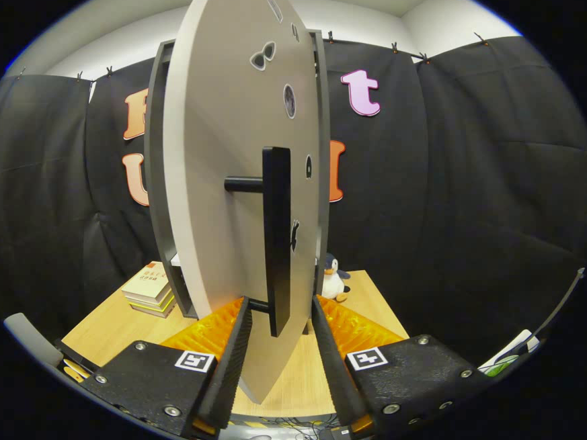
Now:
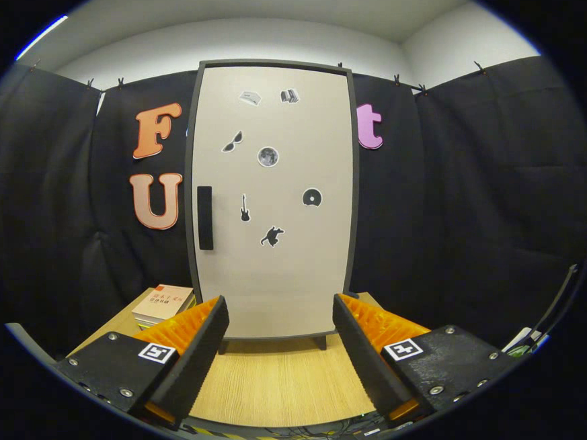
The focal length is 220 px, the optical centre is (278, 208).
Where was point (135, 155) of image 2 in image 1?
[125, 136]
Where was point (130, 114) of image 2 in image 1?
[120, 98]
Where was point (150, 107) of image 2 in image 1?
[138, 89]
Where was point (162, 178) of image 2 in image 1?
hidden
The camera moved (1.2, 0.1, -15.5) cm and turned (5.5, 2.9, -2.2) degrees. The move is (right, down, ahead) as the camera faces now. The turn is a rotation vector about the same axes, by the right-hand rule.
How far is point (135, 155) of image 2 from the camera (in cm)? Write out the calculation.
Match in image 1: (125, 136)
Lens distortion: too large to triangulate
Depth ~ 84.7 cm
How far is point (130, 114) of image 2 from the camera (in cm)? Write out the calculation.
Match in image 1: (120, 98)
Lens distortion: too large to triangulate
Depth ~ 81.8 cm
